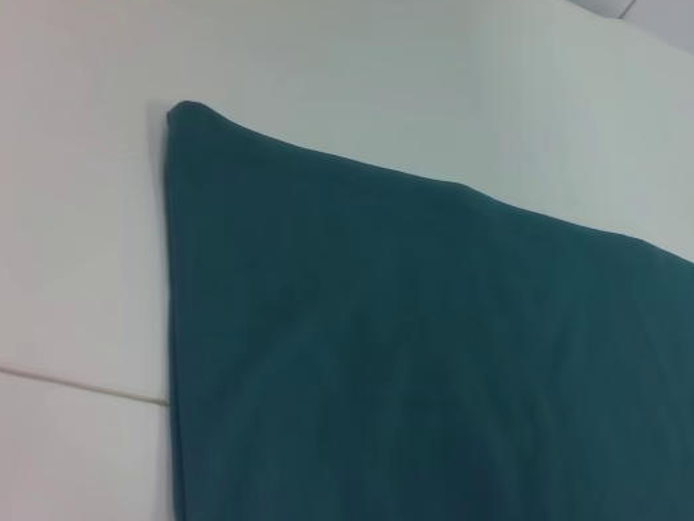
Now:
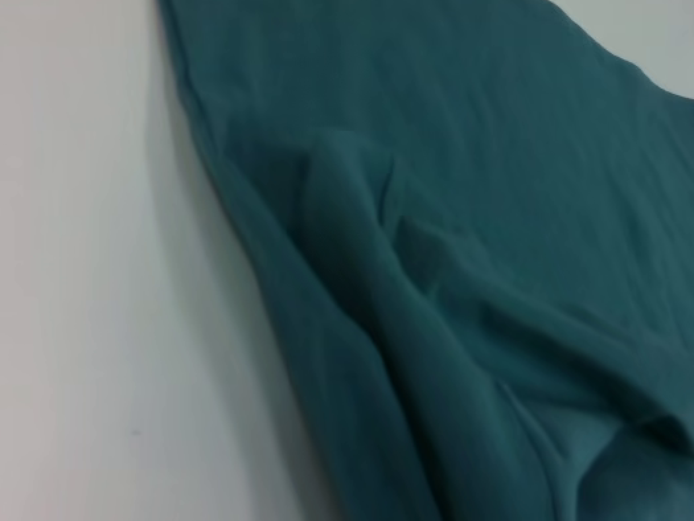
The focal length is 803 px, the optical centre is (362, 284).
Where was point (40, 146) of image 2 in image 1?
out of view
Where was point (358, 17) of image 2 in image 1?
[393, 359]
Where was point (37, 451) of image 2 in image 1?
out of view
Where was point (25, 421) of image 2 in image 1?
out of view
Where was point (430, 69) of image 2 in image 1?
[476, 393]
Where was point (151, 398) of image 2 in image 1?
out of view
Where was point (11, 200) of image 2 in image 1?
out of view
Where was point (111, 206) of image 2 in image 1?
out of view
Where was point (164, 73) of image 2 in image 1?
out of view
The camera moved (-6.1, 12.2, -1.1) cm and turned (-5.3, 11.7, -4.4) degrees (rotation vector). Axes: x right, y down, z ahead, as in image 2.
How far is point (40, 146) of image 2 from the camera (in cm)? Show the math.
Same point in image 1: out of view, so can't triangulate
Depth by eye ≈ 21.5 cm
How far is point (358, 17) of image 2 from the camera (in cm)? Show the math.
Same point in image 1: (393, 359)
Lens distortion: small
Corrected for the turn = (393, 359) rotated by (5.3, -11.7, 4.4) degrees = (225, 281)
Shift in y = 281 - 17 = 264 px
Pixels from centre = 281 - 284 = -3 px
Depth = (focal length * move down - pixels from centre * move ahead) / shift = (803 * 12.2 - (-3) * (-1.1)) / 264 = (9796.6 - 3.3) / 264 = 9793.3 / 264 = 37.1 cm
